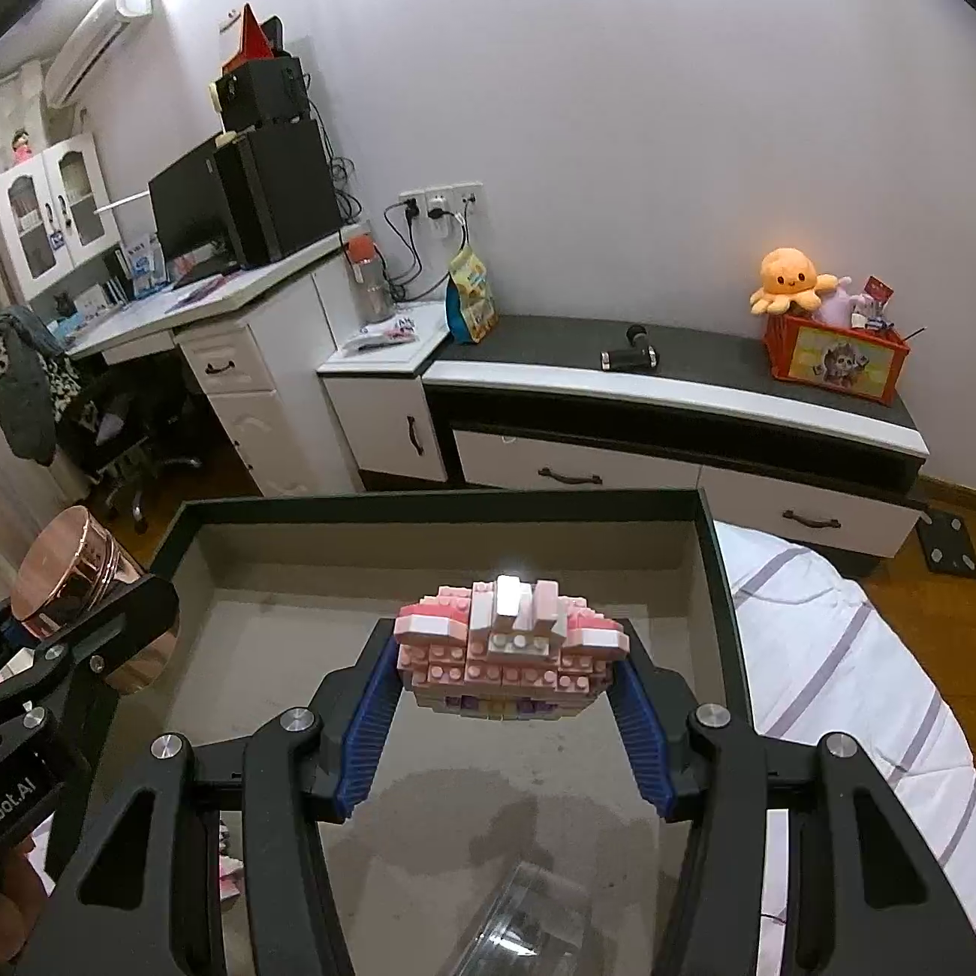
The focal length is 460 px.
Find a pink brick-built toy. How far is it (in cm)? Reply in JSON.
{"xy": [507, 649], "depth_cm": 8.8}
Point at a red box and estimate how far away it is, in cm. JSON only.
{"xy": [849, 360], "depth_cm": 75.8}
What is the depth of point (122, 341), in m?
0.975
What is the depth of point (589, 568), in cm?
21.8
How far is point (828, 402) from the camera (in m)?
0.796
